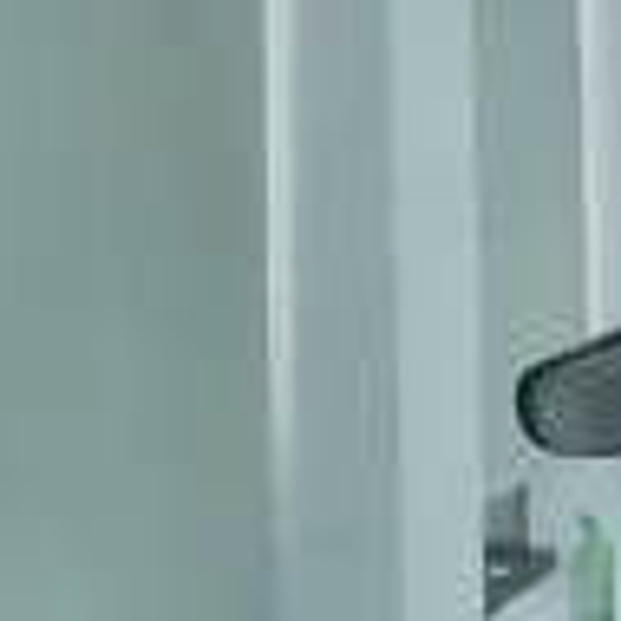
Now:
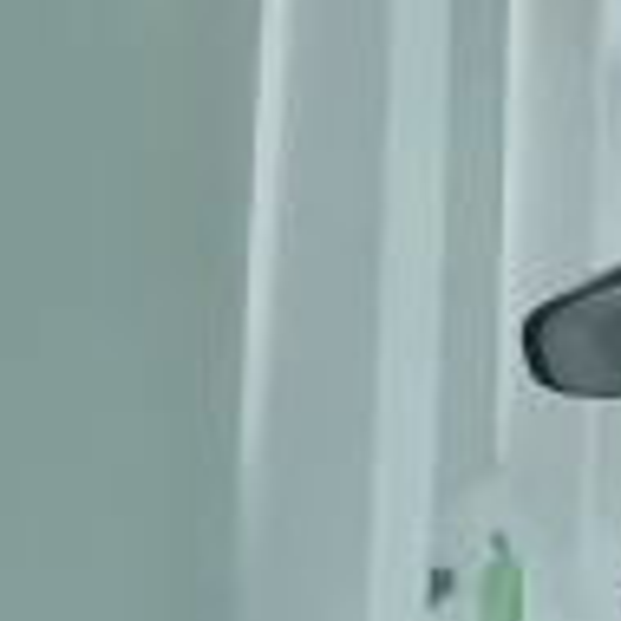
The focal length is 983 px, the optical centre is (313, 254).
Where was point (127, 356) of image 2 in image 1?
[128, 362]
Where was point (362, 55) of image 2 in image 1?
[365, 36]
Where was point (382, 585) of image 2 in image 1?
[419, 578]
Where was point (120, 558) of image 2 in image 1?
[136, 562]
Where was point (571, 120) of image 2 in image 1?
out of view
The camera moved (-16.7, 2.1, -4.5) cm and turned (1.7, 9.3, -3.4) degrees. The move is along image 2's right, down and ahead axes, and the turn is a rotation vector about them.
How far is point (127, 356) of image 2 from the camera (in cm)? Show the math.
Same point in image 1: (128, 362)
Lens distortion: small
Without the rotation = (128, 362) rotated by (-1.7, -9.3, 3.4) degrees = (-52, 381)
Parallax in x = -52 - 127 = -179 px
Pixels from centre = -52 - 313 = -365 px
Depth = (focal length × move right - pixels from centre × move ahead) / parallax = (983 × (-16.7) - (-365) × (-4.5)) / (-179) = (-16416.1 - 1642.5) / (-179) = -18058.6 / (-179) = 100.9 cm
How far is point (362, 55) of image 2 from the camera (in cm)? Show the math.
Same point in image 1: (365, 36)
Lens distortion: small
Without the rotation = (365, 36) rotated by (-1.7, -9.3, 3.4) degrees = (217, 64)
Parallax in x = 217 - 362 = -145 px
Pixels from centre = 217 - 313 = -96 px
Depth = (focal length × move right - pixels from centre × move ahead) / parallax = (983 × (-16.7) - (-96) × (-4.5)) / (-145) = (-16416.1 - 432) / (-145) = -16848.1 / (-145) = 116.2 cm
